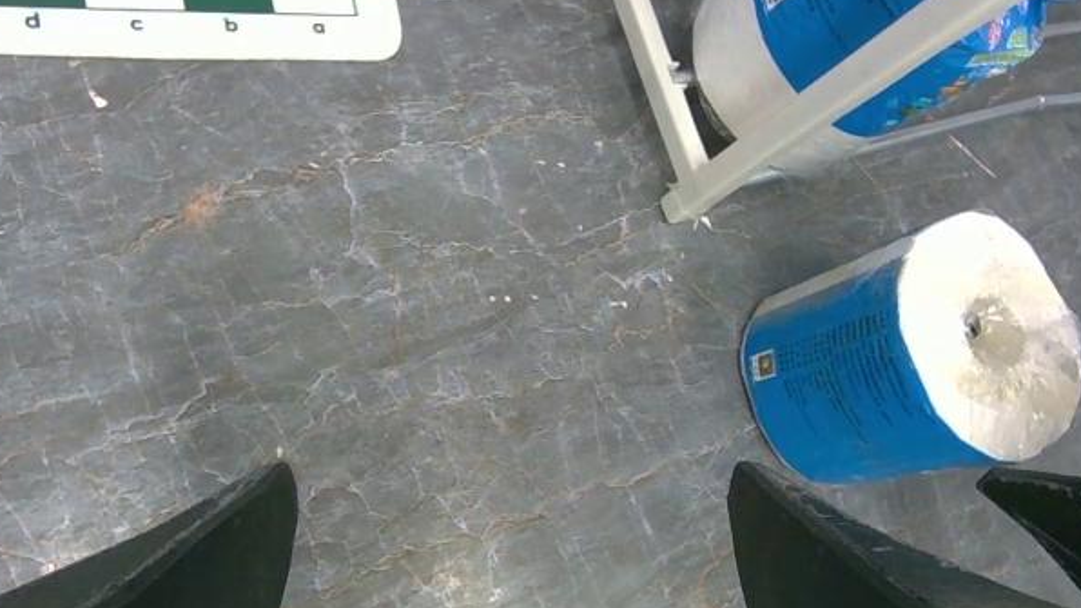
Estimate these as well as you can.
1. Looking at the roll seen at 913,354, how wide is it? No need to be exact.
10cm
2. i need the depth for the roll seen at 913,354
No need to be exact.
31cm
